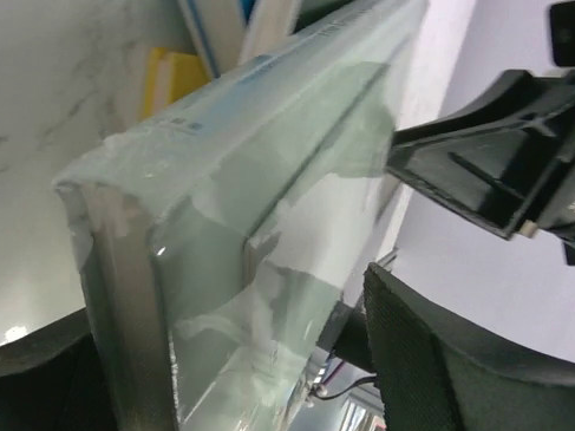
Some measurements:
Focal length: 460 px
**Question:** How far into the scene is the surface at x=504, y=165, counting from the camera?
A) 0.38 m
B) 0.12 m
C) 0.26 m
D) 0.18 m
**Answer:** C) 0.26 m

**Question:** How far into the scene is the surface at x=125, y=420, counting from the camera?
A) 0.14 m
B) 0.09 m
C) 0.06 m
**Answer:** B) 0.09 m

**Question:** How far into the scene is the surface at x=151, y=206, counting from the camera?
A) 0.11 m
B) 0.21 m
C) 0.06 m
D) 0.39 m
**Answer:** C) 0.06 m

**Question:** How far into the scene is the surface at x=492, y=345, counting from the camera?
A) 0.85 m
B) 0.18 m
C) 0.08 m
D) 0.39 m
**Answer:** C) 0.08 m

